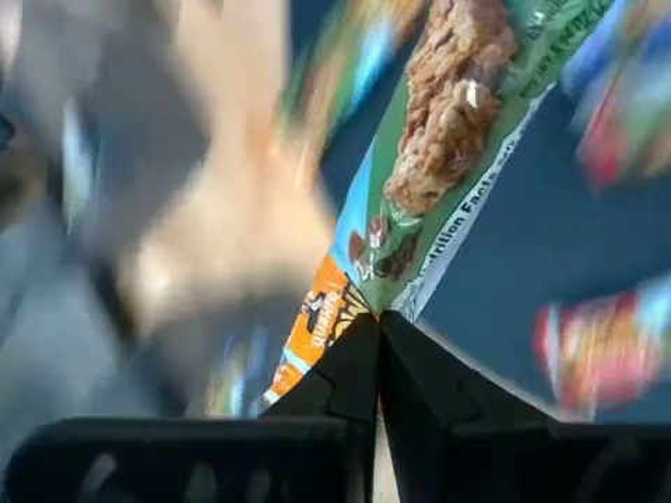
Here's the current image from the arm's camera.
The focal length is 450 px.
Give me the range from the camera to the orange-and-green bar at (449,154). I need it in m. Answer in a sentence. The range from the camera to the orange-and-green bar at (449,154) is 0.096 m.
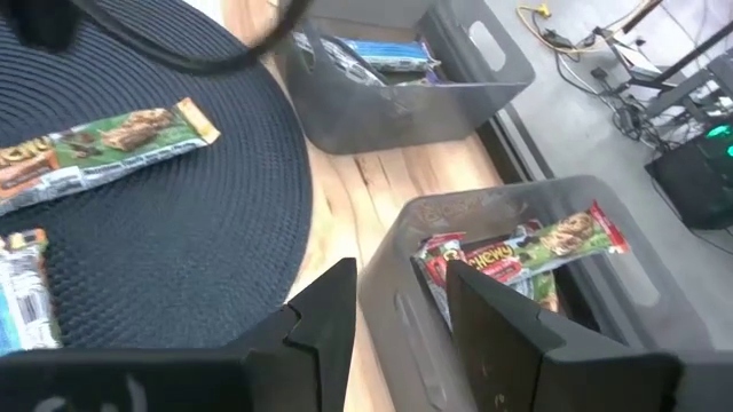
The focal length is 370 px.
Give me the range from the camera to the bin at (619,300). I need it in m. Answer in a sentence. The range from the camera to the bin at (619,300) is 0.274 m.
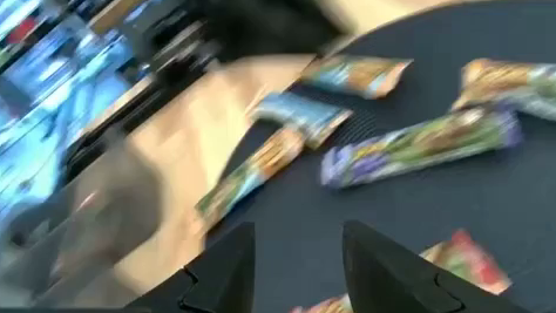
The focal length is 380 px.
Give me the range from the camera to point (28,77). I need it in m. Answer in a sentence. The range from the camera to point (28,77) is 3.405 m.
